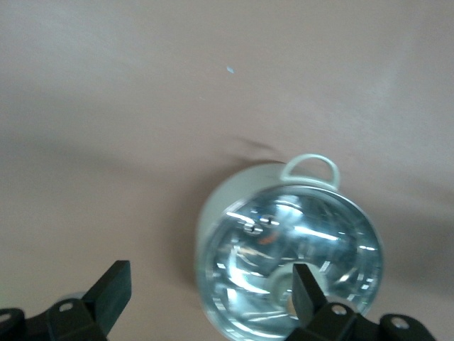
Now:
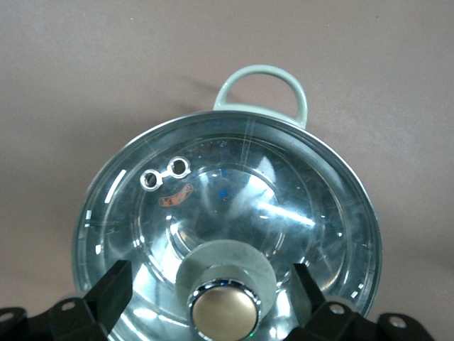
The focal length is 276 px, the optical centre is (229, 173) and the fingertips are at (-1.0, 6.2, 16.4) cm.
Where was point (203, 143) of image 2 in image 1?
[274, 199]
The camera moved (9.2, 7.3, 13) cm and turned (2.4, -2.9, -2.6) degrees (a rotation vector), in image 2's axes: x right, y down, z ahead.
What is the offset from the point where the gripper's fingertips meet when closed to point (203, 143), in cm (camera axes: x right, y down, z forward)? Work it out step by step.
Match in image 1: (274, 199)
Lens distortion: small
Corrected for the turn = (274, 199) rotated by (-2.4, 2.9, 2.6) degrees = (287, 213)
Shift in x = 287 - 203 = 84 px
Pixels from centre = 287 - 229 = 58 px
Depth = (focal length * move right - pixels from centre * move ahead) / shift = (276 * 9.2 - 58 * 13) / 84 = (2539.2 - 754) / 84 = 1785.2 / 84 = 21.3 cm
Right of the camera = (x - centre x) * depth / focal length = (203 - 229) * 21.3 / 276 = -2.0 cm
Down from the camera = (y - centre y) * depth / focal length = (143 - 173) * 21.3 / 276 = -2.3 cm
Offset = (right, down, depth) - fingertips = (-2.0, -2.3, 21.3) - (-1.0, 6.2, 16.4) = (-1.0, -8.5, 4.9) cm
Would the fingertips close on that exact spot? no
